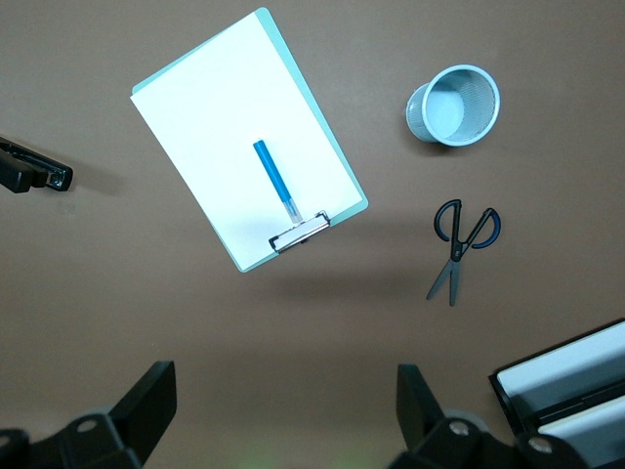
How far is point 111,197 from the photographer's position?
0.564 metres

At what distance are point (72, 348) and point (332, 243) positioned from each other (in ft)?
1.519

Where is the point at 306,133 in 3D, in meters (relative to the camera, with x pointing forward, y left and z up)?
(0.536, 0.012, 0.146)

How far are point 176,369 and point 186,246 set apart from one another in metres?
0.212

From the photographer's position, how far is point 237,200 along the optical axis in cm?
55.9

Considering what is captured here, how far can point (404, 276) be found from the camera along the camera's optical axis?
579mm

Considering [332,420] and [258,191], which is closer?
[258,191]

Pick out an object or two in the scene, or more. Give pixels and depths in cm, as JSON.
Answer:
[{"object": "black tray", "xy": [566, 392], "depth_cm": 58.2}, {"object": "clipboard", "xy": [216, 107], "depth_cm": 53.2}, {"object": "blue marker", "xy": [274, 179], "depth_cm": 53.9}]

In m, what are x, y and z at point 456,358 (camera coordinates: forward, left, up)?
(0.605, -0.228, -0.196)

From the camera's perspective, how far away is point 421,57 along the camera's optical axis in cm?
51.2

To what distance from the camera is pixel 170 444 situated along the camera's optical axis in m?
0.653

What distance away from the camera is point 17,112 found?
21.27 inches

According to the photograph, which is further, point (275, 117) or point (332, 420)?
point (332, 420)

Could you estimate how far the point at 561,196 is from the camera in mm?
547

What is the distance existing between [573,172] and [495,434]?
44.2 cm

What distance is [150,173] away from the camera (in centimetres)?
55.5

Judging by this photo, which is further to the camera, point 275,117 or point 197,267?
point 197,267

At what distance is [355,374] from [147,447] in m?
0.529
